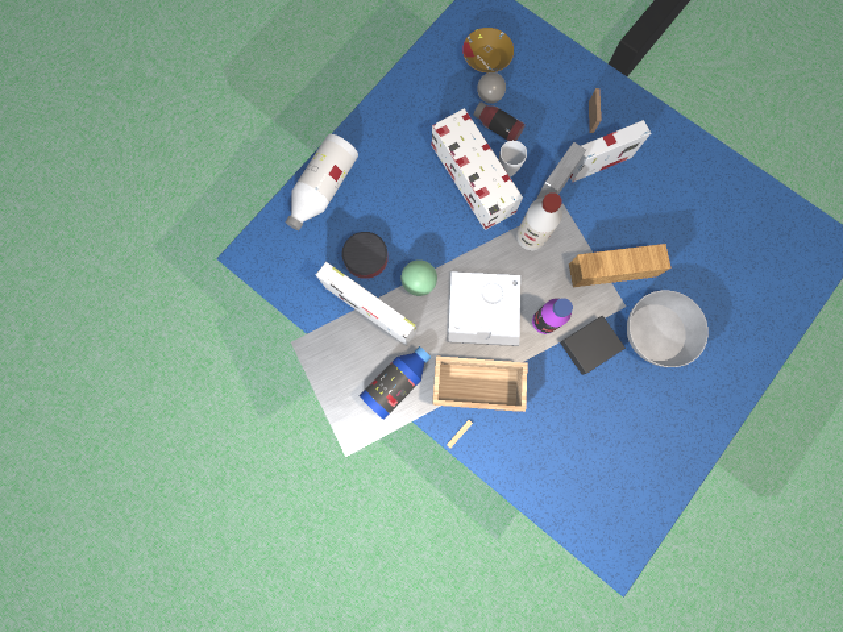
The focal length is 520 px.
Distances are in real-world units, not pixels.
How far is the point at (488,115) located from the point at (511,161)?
100 millimeters

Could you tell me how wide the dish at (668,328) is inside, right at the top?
136 millimeters

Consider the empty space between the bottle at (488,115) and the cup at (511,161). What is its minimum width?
28 millimeters

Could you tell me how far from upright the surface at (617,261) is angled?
90°

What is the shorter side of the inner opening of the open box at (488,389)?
67 millimeters

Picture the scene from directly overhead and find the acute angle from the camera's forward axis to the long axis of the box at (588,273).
84°

